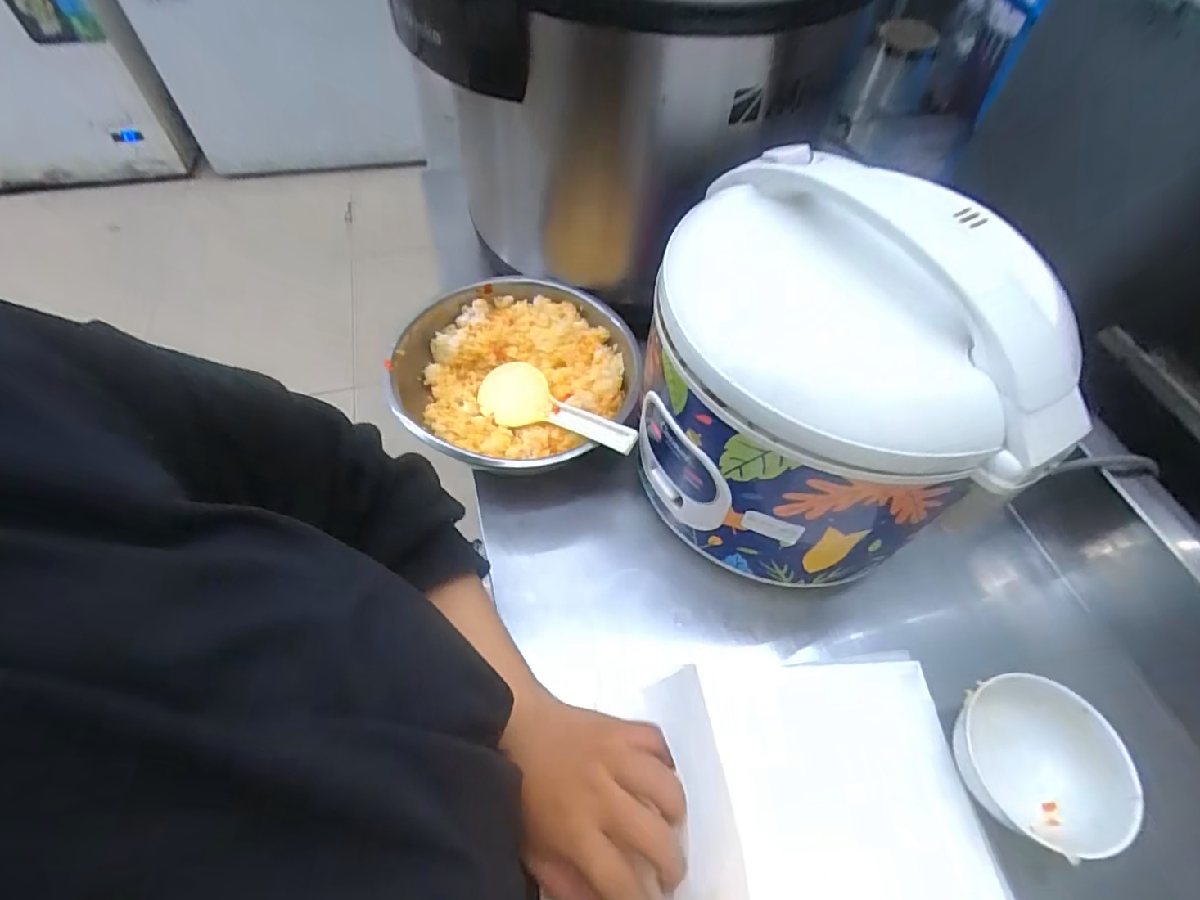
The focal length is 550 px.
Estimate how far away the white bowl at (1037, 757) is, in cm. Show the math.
Edges: (957, 717), (1143, 820)
Actual size ~ 14.2 cm
Size in the image = sqrt((1143 - 957)**2 + (820 - 717)**2) = 213 px
Distance from the camera = focal length * actual size / size in the image = 550 * 14.2 / 213 = 36.7 cm
